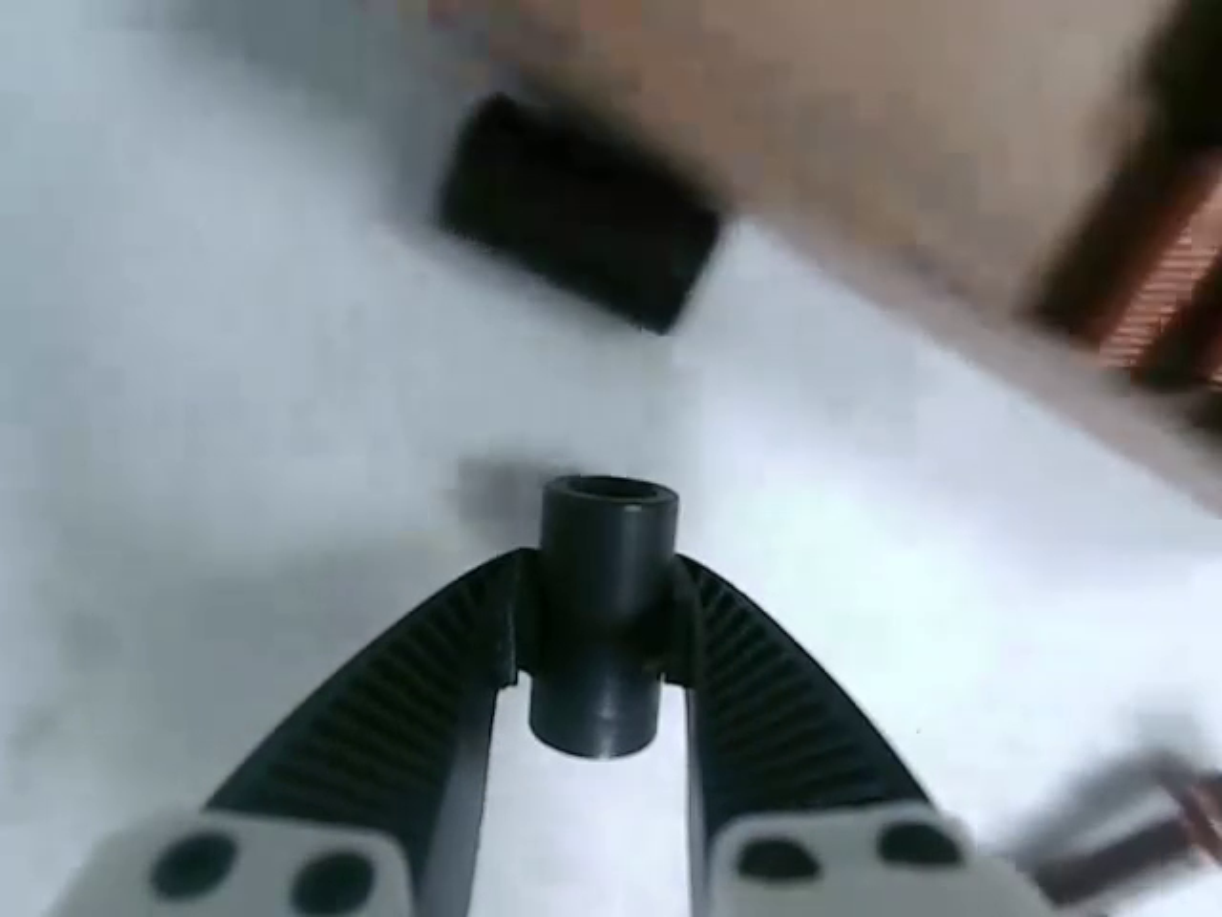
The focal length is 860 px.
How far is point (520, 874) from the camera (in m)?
0.15
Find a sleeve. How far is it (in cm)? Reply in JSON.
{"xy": [606, 612], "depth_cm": 11.6}
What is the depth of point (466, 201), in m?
0.10
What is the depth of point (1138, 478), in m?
0.13
